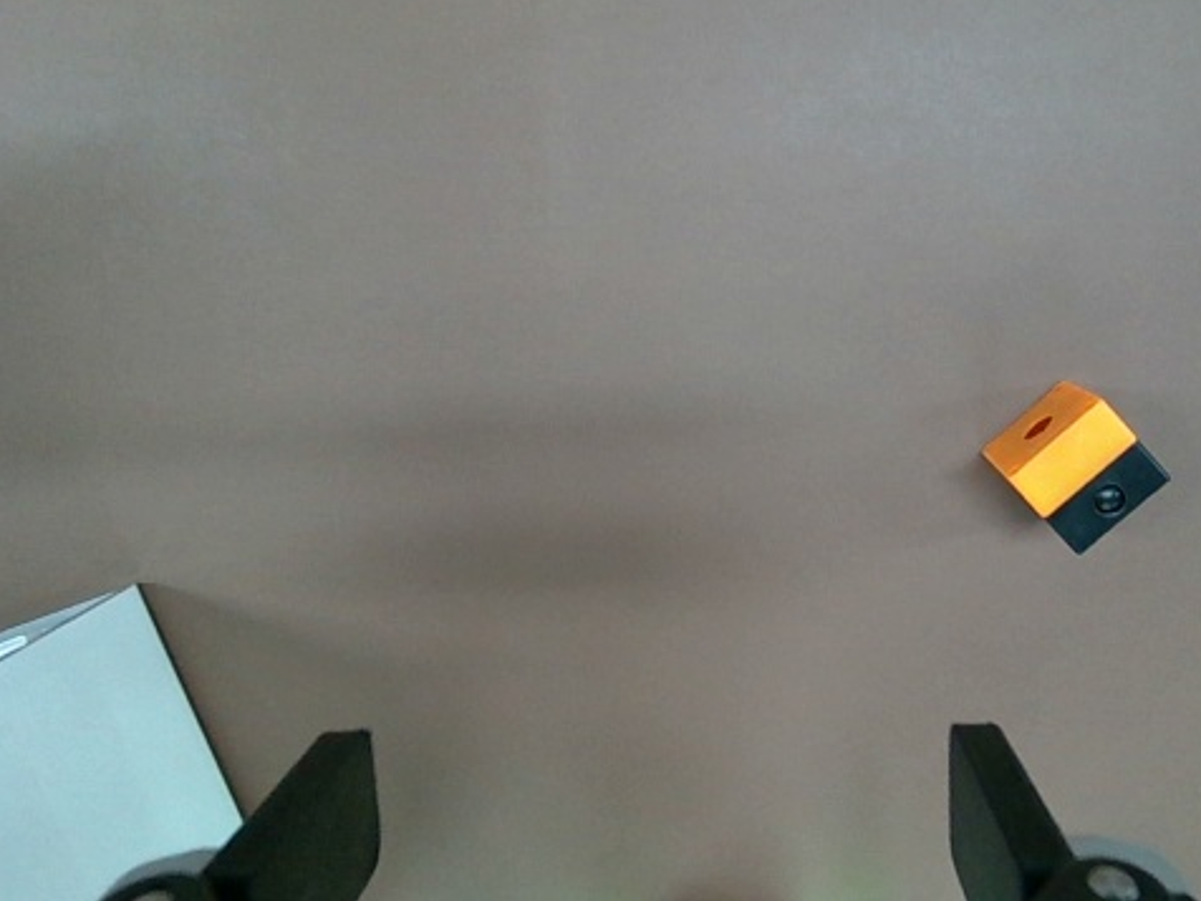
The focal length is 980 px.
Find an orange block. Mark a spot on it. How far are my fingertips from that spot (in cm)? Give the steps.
Where the fingertips would meet: at (663, 740), depth: about 16.4 cm
Orange block: at (1071, 432), depth: about 56.8 cm
Forward = object depth - fingertip depth = 56.8 - 16.4 = 40.4 cm
Right of the fingertips: about 21.1 cm
Down from the fingertips: about -3.2 cm
Distance = sqrt(forward^2 + right^2 + down^2) = sqrt(40.4^2 + 21.1^2 + (-3.2)^2) = 45.7 cm
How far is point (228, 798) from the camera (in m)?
0.686
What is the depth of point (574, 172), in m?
0.620
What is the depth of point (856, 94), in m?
0.607
